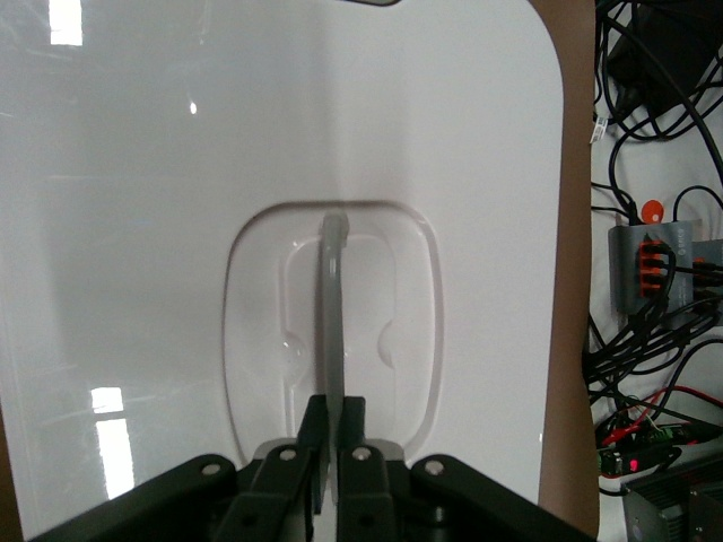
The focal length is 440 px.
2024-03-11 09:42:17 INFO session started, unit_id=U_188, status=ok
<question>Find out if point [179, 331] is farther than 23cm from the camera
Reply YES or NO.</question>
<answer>NO</answer>
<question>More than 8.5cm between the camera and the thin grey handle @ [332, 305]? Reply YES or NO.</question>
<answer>YES</answer>
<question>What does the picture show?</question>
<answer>A black gripper is at a thin grey bar over a recess in a glossy white panel, with tangled cables and electronics off to the right.</answer>
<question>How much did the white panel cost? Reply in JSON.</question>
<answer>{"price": null, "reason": "The photo does not show what the white panel cost."}</answer>
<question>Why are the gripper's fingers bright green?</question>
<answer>The gripper's fingers are black, not bright green.</answer>
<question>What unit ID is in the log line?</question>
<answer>The unit ID is U_188.</answer>
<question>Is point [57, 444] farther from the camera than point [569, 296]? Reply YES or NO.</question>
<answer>NO</answer>
